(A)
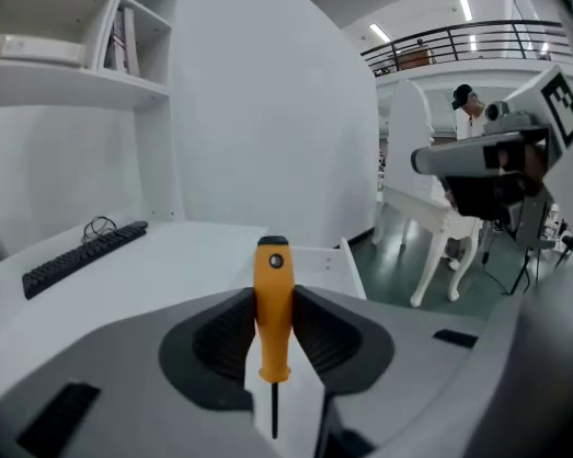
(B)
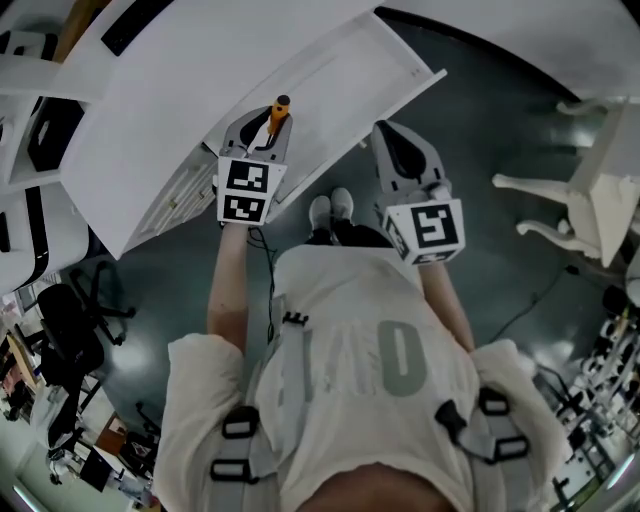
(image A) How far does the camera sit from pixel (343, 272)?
471 mm
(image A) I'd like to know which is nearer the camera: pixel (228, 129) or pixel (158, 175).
Pixel (158, 175)
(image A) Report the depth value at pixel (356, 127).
1367 mm
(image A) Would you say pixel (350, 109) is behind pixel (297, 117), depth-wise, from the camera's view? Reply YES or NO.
YES
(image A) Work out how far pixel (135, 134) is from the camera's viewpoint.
446 mm
